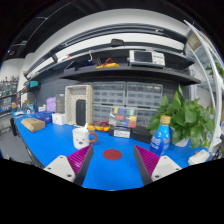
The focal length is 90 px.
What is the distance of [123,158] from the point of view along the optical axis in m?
0.350

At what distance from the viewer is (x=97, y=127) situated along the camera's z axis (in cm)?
62.7

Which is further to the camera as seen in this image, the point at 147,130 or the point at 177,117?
the point at 147,130

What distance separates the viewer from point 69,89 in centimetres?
71.7

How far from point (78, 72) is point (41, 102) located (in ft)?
4.084

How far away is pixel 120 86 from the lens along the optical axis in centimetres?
64.0

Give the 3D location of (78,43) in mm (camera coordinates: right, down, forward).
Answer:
(-384, -768, 694)

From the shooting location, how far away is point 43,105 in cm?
110.9

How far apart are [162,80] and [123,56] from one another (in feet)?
1.380

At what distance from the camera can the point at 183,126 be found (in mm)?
286

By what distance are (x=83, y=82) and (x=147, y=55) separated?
0.728m

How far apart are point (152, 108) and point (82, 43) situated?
97.2 cm

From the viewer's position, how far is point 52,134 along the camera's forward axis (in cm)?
49.1

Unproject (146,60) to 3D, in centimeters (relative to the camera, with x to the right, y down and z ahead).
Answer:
(18.8, -28.3, 39.7)

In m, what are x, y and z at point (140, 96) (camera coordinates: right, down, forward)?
(0.204, -0.110, 0.610)

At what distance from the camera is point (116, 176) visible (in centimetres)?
24.4

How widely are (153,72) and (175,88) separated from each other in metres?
0.385

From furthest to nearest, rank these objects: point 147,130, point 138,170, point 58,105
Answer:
point 58,105 > point 147,130 > point 138,170

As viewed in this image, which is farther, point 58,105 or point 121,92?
point 58,105

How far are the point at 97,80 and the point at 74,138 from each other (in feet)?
2.122

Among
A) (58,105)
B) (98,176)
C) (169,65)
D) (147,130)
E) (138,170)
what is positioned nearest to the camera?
(98,176)

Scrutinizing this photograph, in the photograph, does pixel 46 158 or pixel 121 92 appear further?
pixel 121 92

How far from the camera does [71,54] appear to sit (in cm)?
89.6
